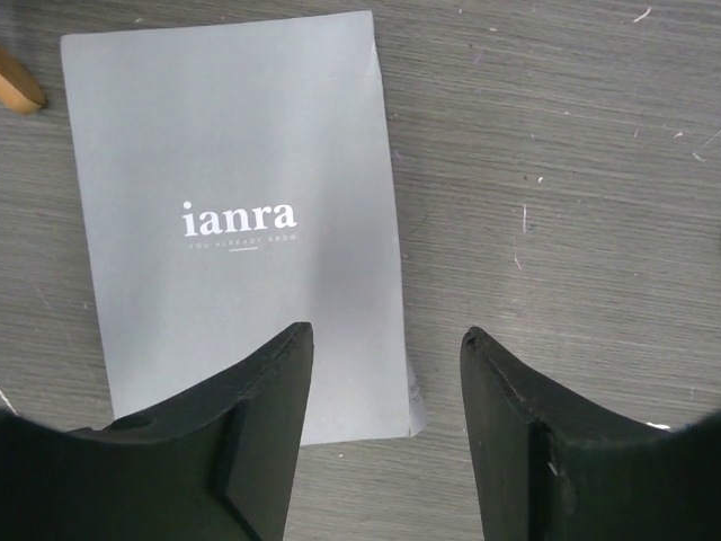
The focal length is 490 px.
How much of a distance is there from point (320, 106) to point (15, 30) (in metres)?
0.192

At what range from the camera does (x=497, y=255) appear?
286 mm

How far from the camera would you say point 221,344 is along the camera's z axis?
25.9 centimetres

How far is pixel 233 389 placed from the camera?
0.095 meters

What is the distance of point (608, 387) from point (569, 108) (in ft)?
0.555

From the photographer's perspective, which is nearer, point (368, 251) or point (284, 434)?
point (284, 434)

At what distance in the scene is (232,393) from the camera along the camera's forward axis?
9.2 centimetres

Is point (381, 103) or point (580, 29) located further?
point (580, 29)

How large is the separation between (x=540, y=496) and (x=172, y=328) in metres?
0.227

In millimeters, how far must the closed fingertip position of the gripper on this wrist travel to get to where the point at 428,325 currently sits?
145

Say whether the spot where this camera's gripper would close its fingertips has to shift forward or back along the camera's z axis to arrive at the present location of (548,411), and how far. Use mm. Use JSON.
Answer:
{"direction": "back", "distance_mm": 69}

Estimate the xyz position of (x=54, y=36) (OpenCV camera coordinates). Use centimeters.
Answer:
(-17.6, -13.5, 29.3)

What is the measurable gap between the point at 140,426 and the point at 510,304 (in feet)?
0.805

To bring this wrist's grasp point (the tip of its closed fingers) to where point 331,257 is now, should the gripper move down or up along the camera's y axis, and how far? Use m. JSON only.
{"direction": "up", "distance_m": 0.027}

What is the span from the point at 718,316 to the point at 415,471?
20.8cm

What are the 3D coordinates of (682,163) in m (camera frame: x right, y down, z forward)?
(0.192, -0.064, 0.277)

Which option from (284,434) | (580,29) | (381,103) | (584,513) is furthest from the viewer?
(580,29)

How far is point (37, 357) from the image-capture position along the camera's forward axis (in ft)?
0.995

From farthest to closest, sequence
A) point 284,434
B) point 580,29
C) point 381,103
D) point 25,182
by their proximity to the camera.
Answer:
point 25,182, point 580,29, point 381,103, point 284,434

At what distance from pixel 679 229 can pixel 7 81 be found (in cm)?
38.3

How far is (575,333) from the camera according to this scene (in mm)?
285

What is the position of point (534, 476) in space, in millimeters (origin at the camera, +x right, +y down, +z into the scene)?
(26, 30, 70)

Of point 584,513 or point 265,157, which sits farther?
point 265,157

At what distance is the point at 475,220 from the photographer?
285mm

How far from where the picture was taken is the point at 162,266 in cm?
25.6

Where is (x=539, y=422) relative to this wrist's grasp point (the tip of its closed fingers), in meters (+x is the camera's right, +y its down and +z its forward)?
(0.020, 0.004, -0.075)

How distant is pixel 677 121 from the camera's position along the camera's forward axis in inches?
10.86
